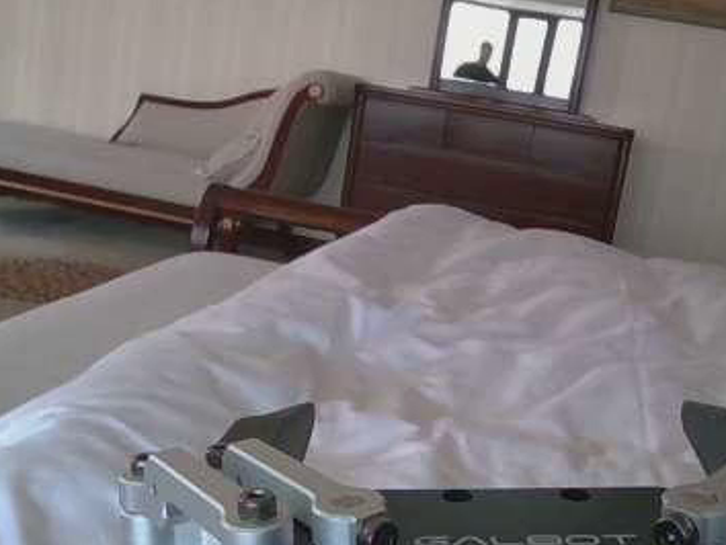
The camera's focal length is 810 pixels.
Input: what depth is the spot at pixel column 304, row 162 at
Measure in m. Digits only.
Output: 3.31
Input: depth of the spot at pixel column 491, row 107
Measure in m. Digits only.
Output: 3.13
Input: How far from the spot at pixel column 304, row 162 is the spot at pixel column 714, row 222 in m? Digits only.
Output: 1.81
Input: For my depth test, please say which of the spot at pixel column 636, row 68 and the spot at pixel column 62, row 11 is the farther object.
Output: spot at pixel column 62, row 11
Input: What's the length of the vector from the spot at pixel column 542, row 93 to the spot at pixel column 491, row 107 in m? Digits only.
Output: 0.48
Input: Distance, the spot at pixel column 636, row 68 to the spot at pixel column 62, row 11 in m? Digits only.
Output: 2.69
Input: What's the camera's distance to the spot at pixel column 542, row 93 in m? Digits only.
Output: 3.48
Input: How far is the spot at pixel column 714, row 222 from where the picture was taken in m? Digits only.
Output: 3.43
